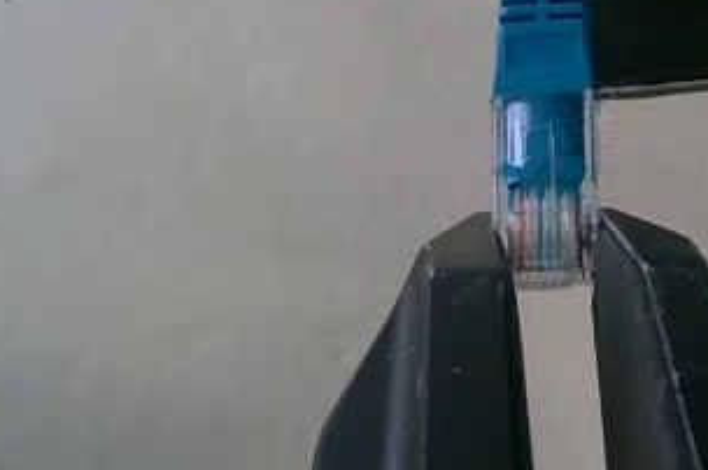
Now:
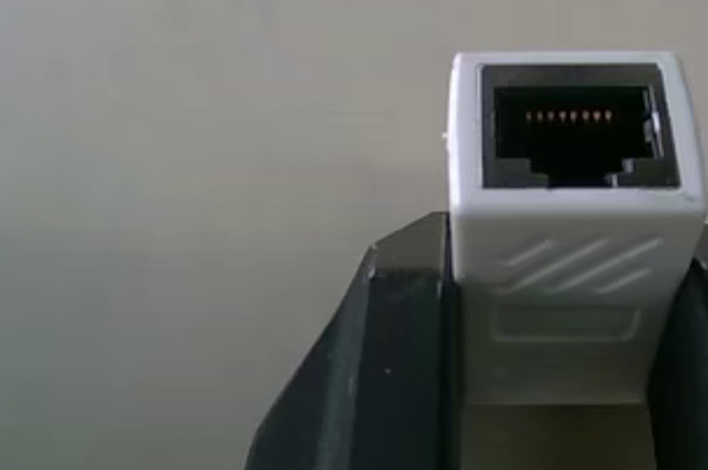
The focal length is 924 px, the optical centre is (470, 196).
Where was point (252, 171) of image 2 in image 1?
[101, 364]
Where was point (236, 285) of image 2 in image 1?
out of view
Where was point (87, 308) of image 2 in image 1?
out of view
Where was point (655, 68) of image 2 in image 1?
moved
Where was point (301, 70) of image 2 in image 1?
[178, 276]
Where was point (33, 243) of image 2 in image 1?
out of view
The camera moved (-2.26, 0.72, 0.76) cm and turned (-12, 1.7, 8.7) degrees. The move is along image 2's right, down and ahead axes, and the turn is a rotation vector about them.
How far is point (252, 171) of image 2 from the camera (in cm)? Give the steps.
In image 1: (101, 364)
Lens distortion: small
Corrected for the turn = (101, 364) rotated by (12, -1.7, -8.7) degrees = (92, 225)
Disparity in x = 92 − 252 = -160 px
Pixels from centre = 92 − 470 = -378 px
Depth = (focal length × move right − pixels from centre × move ahead) / disparity = (924 × (-2.26) − (-378) × 0.76) / (-160) = (-2088.24 − (-287.28)) / (-160) = -1800.96 / (-160) = 11.3 cm
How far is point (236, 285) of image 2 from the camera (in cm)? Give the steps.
In image 1: out of view, so can't triangulate
Depth ≈ 10.2 cm
